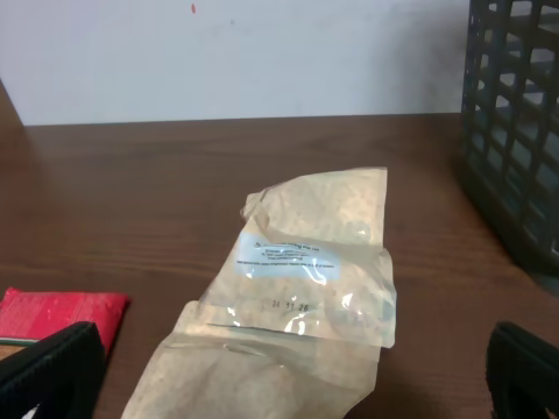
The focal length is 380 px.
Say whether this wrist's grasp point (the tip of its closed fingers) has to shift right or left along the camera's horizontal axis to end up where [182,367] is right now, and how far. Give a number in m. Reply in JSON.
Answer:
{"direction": "left", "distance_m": 0.062}

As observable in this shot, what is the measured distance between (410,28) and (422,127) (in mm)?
135

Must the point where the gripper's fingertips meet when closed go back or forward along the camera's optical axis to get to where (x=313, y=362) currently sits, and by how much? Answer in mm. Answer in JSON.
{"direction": "forward", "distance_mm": 137}

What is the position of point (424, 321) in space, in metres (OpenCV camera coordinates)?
(0.108, 0.084, 0.280)

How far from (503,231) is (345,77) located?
33.1cm

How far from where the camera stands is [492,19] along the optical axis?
0.969 ft

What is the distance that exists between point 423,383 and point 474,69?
0.895ft

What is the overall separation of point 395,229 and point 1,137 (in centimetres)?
64.1

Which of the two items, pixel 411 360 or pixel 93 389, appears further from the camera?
pixel 411 360

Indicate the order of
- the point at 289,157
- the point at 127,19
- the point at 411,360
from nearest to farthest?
the point at 411,360 < the point at 289,157 < the point at 127,19

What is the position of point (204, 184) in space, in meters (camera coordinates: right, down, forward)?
(-0.091, -0.030, 0.461)

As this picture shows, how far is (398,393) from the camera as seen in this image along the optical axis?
0.24 meters

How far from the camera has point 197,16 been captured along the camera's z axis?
53.0 cm

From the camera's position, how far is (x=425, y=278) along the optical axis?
12.39 inches

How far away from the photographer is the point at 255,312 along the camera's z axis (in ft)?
0.87

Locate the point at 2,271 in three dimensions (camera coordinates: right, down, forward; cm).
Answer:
(-26.4, 5.9, 35.7)

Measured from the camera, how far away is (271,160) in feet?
1.64

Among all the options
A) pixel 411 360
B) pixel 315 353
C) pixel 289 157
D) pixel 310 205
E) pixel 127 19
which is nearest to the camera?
pixel 315 353

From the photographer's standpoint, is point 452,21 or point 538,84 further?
point 452,21

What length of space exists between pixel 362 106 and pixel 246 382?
1.575ft

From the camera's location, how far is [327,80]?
0.57 metres

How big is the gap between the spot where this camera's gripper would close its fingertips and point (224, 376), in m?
0.14

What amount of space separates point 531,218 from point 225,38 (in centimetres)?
45.3

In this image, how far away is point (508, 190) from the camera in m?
0.31

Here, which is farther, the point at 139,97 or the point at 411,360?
the point at 139,97

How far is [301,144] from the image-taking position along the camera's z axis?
52.6cm

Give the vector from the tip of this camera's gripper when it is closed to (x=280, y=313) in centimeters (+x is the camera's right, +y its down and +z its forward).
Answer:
(0.1, 3.7, 16.2)
